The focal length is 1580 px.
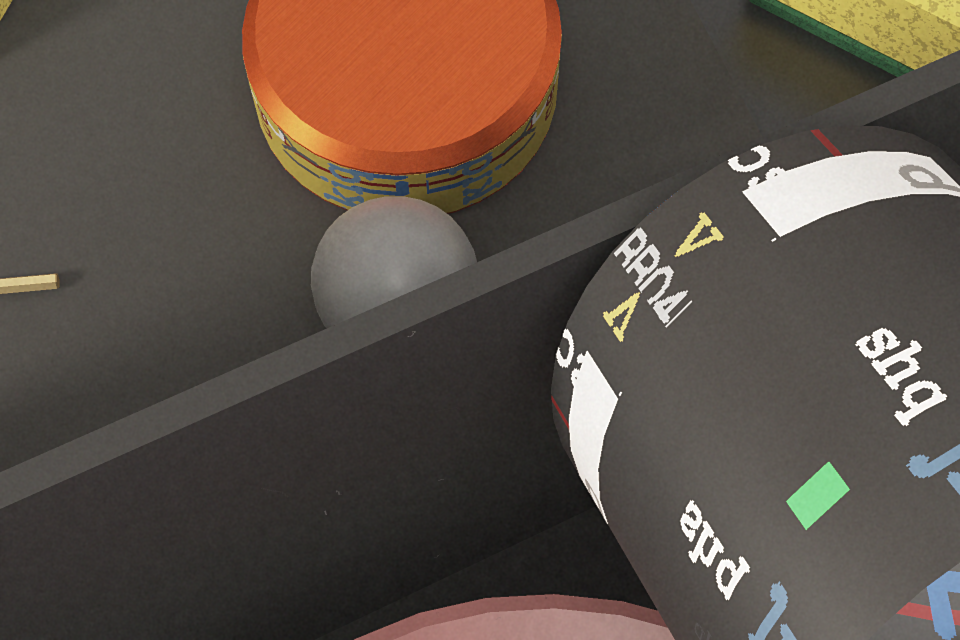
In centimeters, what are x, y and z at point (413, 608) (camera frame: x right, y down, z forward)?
(-1.6, 7.1, 39.0)

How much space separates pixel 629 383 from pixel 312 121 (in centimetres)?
19.6

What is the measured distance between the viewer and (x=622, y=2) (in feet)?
1.510

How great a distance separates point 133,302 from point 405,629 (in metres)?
0.163

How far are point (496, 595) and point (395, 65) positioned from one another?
139 mm

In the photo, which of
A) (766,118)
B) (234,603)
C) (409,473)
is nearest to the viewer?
(409,473)

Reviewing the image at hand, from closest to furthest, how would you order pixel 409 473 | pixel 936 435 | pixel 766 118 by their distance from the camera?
pixel 936 435 < pixel 409 473 < pixel 766 118

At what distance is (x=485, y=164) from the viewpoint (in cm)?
41.3

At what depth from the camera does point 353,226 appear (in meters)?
0.389

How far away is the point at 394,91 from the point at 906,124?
0.177 metres

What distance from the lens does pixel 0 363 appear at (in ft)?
1.370

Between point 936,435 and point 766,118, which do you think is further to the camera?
point 766,118

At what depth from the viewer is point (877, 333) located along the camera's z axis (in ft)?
0.678

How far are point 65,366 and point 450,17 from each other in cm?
13.7

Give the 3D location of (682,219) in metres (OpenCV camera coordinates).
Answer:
(0.030, -0.015, 0.233)

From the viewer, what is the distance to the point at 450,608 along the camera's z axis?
0.982 ft

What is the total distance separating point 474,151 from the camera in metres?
0.405

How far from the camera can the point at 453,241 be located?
391 millimetres

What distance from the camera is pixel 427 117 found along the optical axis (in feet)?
1.331

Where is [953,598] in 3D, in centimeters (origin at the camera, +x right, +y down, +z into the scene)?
(5.5, 3.2, 18.4)

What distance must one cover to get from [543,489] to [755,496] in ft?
0.518

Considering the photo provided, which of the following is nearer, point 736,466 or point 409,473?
point 736,466

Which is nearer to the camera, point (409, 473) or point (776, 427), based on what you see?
point (776, 427)
